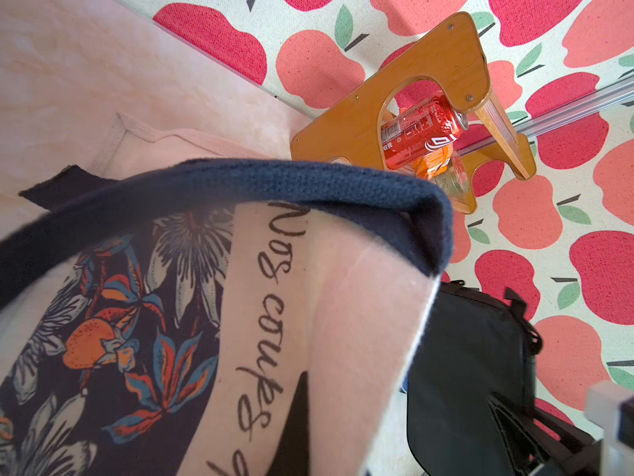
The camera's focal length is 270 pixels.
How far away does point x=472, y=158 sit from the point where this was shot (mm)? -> approx. 739 mm
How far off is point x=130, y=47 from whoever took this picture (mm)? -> approx. 326 mm
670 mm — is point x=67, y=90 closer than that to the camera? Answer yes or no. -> yes
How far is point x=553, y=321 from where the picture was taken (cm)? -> approx. 65.2 cm
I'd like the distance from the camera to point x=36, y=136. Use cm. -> approx. 24.6 cm
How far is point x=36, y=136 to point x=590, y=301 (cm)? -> approx. 98.1 cm
